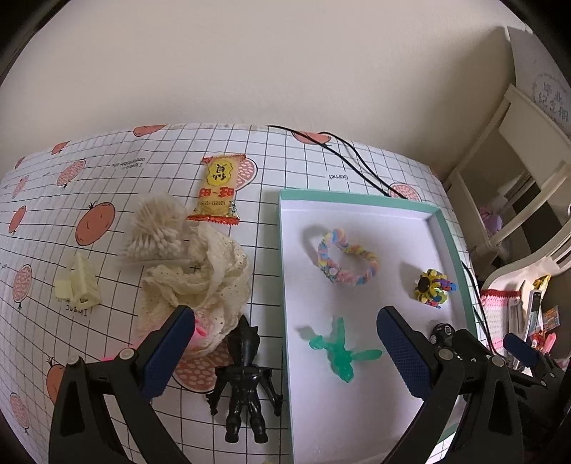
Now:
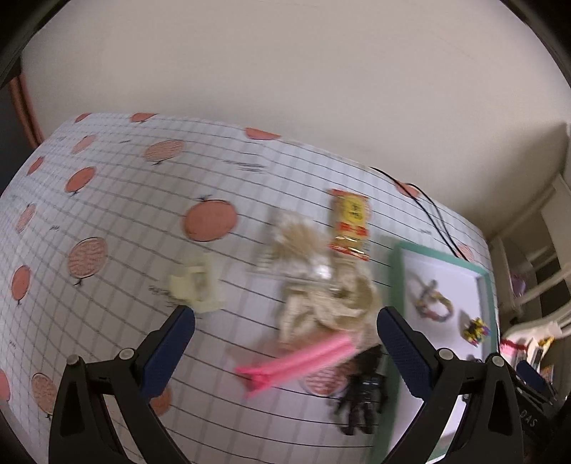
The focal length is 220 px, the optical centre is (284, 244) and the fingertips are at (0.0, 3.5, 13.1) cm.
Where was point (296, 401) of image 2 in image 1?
[173, 396]
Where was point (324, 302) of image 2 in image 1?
[168, 280]
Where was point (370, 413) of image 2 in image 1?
[255, 416]
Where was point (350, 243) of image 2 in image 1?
[211, 209]
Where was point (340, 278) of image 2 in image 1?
[192, 250]
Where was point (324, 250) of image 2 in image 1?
[176, 223]
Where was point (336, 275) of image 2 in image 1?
[189, 247]
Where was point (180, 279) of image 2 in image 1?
[66, 282]
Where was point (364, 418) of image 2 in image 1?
[250, 421]
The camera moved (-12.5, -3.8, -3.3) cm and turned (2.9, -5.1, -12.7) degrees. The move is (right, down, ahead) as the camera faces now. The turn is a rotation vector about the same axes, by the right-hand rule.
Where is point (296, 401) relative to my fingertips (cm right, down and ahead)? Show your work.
Same point in image 1: (173, 396)
Lens distortion: too large to triangulate
Depth by eye ≈ 17.6 cm
Right of the camera ≈ 1.1 cm
Down from the camera ≈ 15.4 cm
Offset = (right, down, depth) − fingertips = (1.1, 15.4, 17.6) − (0.0, 3.5, 13.1) = (1.1, 11.9, 4.5) cm
Would the fingertips close on that exact spot? no
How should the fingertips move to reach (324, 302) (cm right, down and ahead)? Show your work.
Same point in image 1: (168, 280)
Lens distortion: too large to triangulate
Depth by eye ≈ 20.1 cm
Right of the camera ≈ 3.7 cm
Down from the camera ≈ 5.6 cm
Offset = (right, down, depth) − fingertips = (3.7, 5.6, 20.1) − (0.0, 3.5, 13.1) = (3.7, 2.1, 7.0) cm
Would the fingertips close on that exact spot? no
